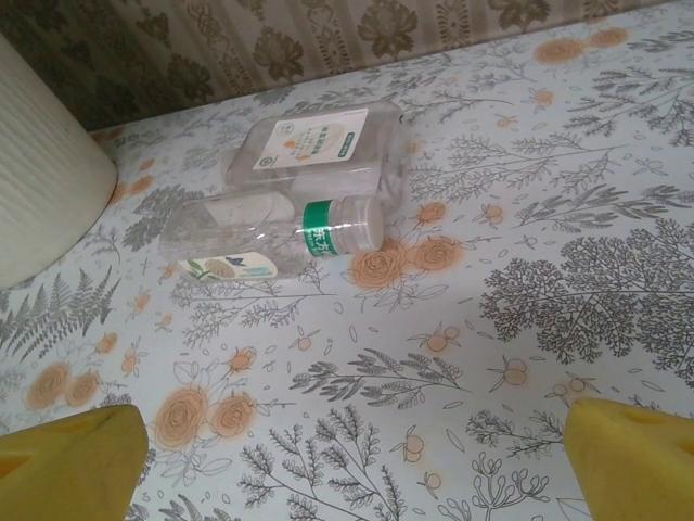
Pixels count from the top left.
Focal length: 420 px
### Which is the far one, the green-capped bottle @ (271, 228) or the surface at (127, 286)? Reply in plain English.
My answer is the surface at (127, 286).

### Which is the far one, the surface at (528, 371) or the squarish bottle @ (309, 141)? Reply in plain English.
My answer is the squarish bottle @ (309, 141).

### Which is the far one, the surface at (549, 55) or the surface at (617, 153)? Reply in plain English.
My answer is the surface at (549, 55).

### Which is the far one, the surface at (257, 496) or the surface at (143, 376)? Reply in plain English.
My answer is the surface at (143, 376).

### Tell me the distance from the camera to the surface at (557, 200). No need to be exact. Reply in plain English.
Its depth is about 29 cm.

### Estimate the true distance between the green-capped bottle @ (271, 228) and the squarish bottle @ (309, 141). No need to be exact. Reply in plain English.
They're about 9 cm apart.

